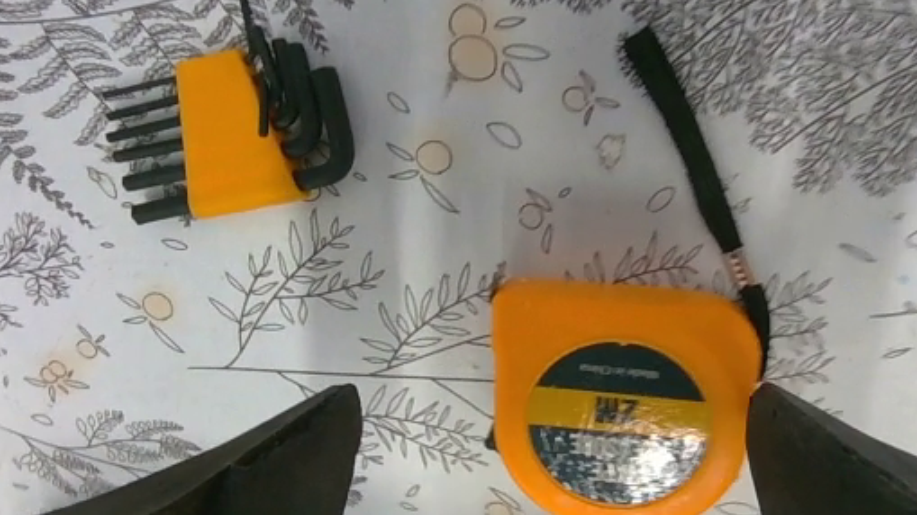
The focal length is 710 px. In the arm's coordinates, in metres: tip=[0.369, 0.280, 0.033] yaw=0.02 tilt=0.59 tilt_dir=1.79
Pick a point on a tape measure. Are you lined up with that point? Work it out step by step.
Tape measure: pixel (626, 382)
Going straight down, the gripper lands at: (557, 384)
Gap right in the image ≈ 0.015 m
Gap up in the image ≈ 0.001 m
Image right, in the arm's axes = (cos(yaw), sin(yaw)) = (cos(0.02), sin(0.02)) = (1.000, 0.020)
Image up, in the arm's axes = (-sin(yaw), cos(yaw)) = (-0.020, 1.000)
Move = gap right · image right + gap up · image up = 0.015 · (1.000, 0.020) + 0.001 · (-0.020, 1.000) = (0.015, 0.001) m
New position = tip + move = (0.369, 0.280) + (0.015, 0.001) = (0.384, 0.281) m
Length of the move = √(0.015² + 0.001²) = 0.015 m
Lined up (within 0.02 m)? 0.015 < 0.02, so yes
